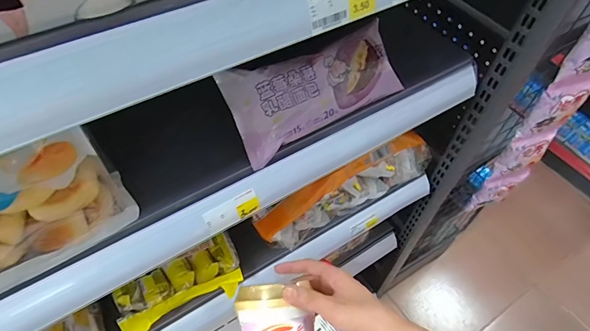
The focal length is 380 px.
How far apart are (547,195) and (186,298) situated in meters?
1.517

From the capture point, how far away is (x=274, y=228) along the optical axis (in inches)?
22.18

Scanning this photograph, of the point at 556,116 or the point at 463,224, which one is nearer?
the point at 556,116

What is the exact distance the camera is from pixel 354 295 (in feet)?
1.202

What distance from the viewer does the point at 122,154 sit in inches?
21.04

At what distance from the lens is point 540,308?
1339 millimetres

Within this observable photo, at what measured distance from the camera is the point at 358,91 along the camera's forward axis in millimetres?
420

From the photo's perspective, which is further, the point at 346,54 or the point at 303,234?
the point at 303,234

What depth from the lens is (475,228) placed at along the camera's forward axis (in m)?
1.604

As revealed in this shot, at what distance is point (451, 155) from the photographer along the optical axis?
0.691m

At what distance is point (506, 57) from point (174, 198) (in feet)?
1.673

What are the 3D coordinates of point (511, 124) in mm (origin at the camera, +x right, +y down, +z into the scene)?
(406, -76, 715)

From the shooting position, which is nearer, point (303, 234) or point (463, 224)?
point (303, 234)

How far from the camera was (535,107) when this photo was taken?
2.199ft

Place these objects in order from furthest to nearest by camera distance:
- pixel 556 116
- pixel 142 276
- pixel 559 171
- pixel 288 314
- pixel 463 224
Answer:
pixel 559 171
pixel 463 224
pixel 556 116
pixel 142 276
pixel 288 314

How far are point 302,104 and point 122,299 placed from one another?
356mm

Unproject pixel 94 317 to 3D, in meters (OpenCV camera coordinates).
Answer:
(-0.264, 0.201, 0.503)

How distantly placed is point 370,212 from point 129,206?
0.445 m

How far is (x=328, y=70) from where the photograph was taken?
0.401m

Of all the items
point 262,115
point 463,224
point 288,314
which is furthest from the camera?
point 463,224

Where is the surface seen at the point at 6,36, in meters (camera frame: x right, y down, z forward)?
(-0.148, -0.067, 0.196)

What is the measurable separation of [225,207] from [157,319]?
0.233 meters

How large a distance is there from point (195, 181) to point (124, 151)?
10.8 centimetres
